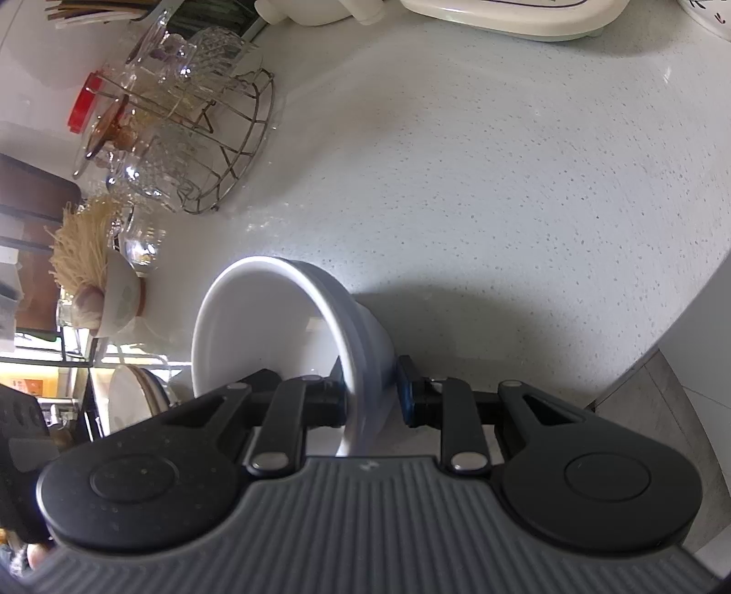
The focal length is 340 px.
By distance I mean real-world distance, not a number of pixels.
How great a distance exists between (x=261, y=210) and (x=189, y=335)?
14.4 centimetres

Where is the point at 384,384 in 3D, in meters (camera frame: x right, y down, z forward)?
(0.005, 0.038, 0.124)

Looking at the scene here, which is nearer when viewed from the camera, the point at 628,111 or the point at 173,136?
the point at 628,111

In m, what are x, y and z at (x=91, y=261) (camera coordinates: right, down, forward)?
(-0.319, -0.025, 0.288)

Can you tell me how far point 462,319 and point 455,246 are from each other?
3.8 cm

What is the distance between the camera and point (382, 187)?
199 millimetres

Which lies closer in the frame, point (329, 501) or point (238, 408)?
point (329, 501)

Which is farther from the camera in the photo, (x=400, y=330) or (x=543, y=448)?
(x=400, y=330)

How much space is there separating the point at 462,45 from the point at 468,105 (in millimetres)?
56

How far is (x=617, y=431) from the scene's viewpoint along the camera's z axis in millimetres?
56

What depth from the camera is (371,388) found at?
11.1 cm

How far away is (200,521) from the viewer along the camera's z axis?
0.127 ft

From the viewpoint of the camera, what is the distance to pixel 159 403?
0.238 meters

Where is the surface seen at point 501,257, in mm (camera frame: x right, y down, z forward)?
(65, -13, 159)

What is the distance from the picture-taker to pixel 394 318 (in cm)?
18.5

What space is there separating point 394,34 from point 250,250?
20.8 centimetres

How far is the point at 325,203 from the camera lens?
0.726 ft

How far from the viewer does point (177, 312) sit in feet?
1.016

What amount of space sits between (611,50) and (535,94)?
6.7cm

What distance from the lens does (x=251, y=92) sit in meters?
0.288

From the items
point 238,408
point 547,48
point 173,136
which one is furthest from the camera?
point 173,136

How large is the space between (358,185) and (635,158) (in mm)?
165

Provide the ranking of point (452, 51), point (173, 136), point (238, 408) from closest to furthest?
point (238, 408)
point (452, 51)
point (173, 136)
